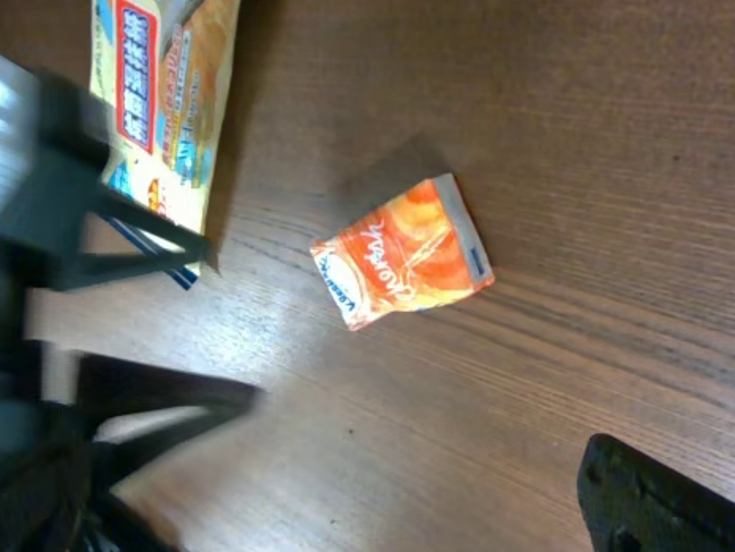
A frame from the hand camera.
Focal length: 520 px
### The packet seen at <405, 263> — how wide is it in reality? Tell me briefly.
4.9 centimeters, roughly.

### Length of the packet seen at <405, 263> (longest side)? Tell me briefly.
Best guess, 7.3 centimeters.

